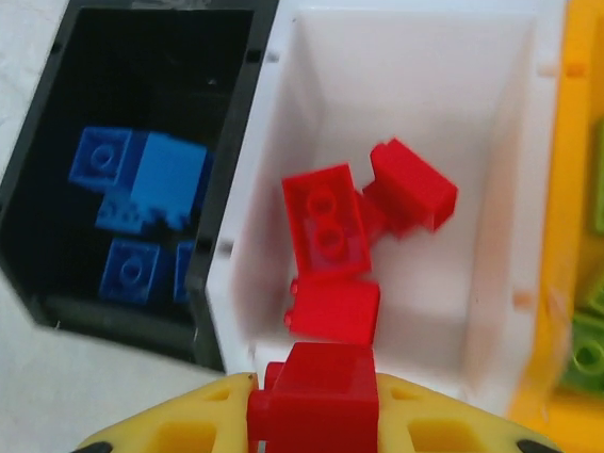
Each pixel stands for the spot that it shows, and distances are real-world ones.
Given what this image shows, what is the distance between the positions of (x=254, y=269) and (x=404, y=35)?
0.13 meters

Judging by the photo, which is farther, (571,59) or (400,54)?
(400,54)

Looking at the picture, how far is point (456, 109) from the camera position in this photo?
235mm

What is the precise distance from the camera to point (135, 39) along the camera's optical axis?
0.785ft

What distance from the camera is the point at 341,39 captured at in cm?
20.5

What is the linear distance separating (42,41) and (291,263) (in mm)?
284

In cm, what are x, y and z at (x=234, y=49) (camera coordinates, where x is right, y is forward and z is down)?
(-3.7, 23.2, -9.7)

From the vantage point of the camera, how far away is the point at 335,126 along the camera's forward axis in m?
0.26

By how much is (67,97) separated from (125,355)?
151 mm

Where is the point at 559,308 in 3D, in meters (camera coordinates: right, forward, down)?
(0.085, 0.136, 0.027)

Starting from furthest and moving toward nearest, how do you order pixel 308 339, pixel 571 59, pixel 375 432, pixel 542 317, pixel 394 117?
pixel 394 117
pixel 308 339
pixel 571 59
pixel 542 317
pixel 375 432

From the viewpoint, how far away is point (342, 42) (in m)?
0.21

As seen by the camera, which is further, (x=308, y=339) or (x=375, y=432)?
(x=308, y=339)

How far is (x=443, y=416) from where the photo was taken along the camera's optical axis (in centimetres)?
6.9

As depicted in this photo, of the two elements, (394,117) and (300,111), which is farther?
(394,117)

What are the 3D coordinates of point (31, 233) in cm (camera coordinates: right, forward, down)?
(-14.0, 21.5, 0.4)

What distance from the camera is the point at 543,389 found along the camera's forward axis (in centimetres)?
14.4

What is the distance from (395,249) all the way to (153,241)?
14.5cm

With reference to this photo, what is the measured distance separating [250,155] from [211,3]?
0.09 m

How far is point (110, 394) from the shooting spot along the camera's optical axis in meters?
0.25

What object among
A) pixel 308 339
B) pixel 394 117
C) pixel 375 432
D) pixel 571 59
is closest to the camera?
pixel 375 432

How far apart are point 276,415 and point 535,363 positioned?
0.11 meters

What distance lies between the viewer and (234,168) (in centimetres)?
17.9
